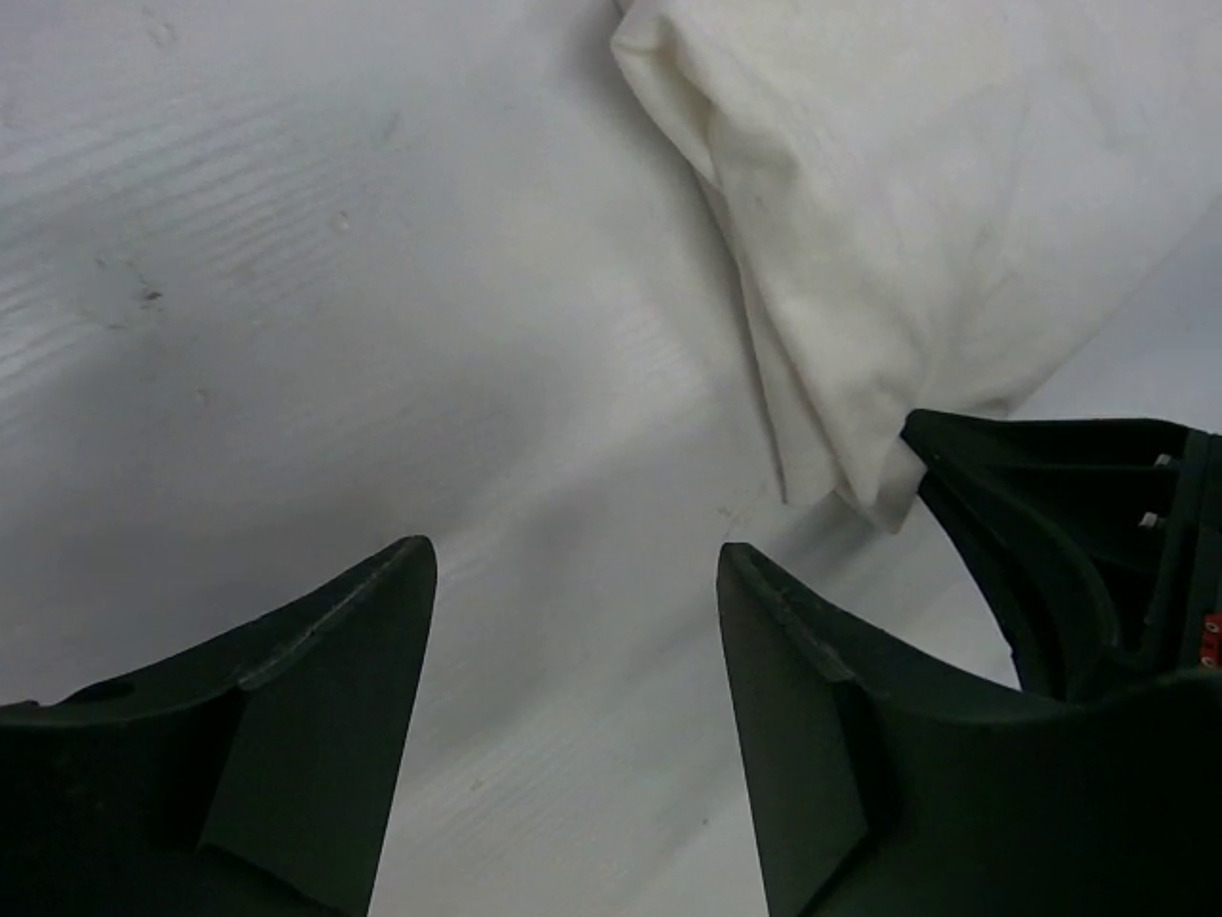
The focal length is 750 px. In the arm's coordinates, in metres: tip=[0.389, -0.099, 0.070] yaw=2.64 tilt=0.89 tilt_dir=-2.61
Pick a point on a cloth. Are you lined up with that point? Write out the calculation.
Cloth: at (948, 180)
Where the gripper would land if lowered vertically: (485, 514)
Error right in the image: about 0.133 m
Error up in the image: about 0.091 m
Image right, in the arm's axes = (cos(yaw), sin(yaw)) = (cos(2.64), sin(2.64)) = (-0.877, 0.481)
Image up, in the arm's axes = (-sin(yaw), cos(yaw)) = (-0.481, -0.877)
Move = error right * image right + error up * image up = 0.133 * (-0.877, 0.481) + 0.091 * (-0.481, -0.877) = (-0.160, -0.016) m
Goal = tip + move = (0.389, -0.099) + (-0.160, -0.016) = (0.229, -0.115) m
Length of the move = sqrt((-0.160)^2 + (-0.016)^2) = 0.161 m
Lined up (within 0.02 m)? 0.161 >= 0.02, so no
